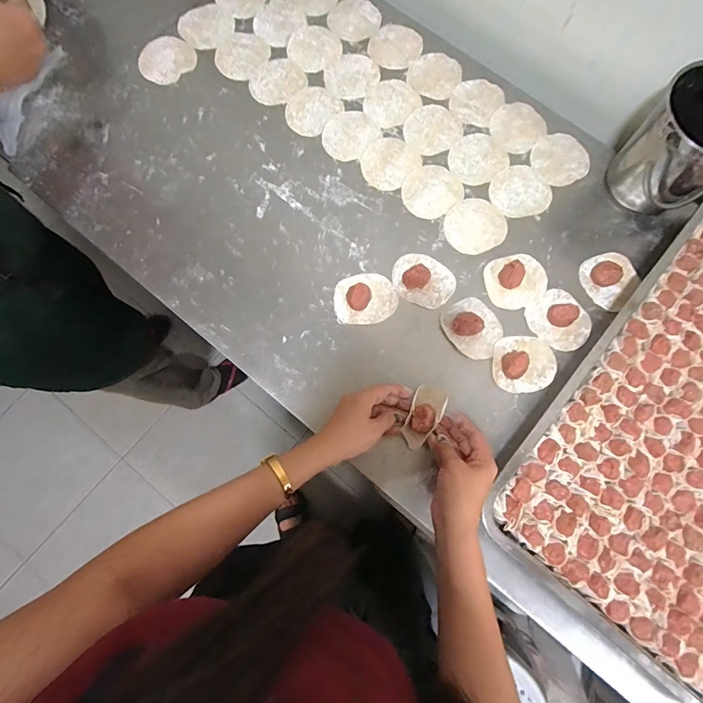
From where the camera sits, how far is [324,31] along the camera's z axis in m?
0.651

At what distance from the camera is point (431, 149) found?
610 mm

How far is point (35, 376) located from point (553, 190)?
84.8 cm

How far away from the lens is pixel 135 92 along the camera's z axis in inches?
24.05

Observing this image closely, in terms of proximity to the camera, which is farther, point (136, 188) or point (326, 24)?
point (326, 24)

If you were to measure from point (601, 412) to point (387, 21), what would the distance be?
670 millimetres

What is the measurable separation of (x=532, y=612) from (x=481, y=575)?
0.162 meters

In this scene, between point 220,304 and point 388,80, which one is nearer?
point 220,304

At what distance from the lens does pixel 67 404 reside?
4.028ft

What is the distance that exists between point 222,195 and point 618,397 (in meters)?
0.591

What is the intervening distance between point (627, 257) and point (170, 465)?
1.277 m

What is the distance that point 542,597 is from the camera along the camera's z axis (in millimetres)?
467

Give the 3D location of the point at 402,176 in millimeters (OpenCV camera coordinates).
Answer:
(75, -253, 597)

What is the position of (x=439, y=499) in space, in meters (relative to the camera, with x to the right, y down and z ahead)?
(0.092, 0.155, 0.416)

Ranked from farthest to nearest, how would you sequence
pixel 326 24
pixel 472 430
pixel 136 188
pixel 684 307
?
pixel 326 24 > pixel 136 188 > pixel 684 307 > pixel 472 430

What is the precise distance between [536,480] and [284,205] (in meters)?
0.492

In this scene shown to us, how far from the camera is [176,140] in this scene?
59.7 centimetres

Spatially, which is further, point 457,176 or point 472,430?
point 457,176

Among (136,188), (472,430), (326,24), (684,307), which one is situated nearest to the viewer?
(472,430)

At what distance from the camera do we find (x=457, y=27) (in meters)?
0.632

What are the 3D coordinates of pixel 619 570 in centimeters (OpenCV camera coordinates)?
(30.1, 24.7, 45.0)

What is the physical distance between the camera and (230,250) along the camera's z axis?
1.850 feet

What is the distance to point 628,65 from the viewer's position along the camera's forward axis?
0.574m
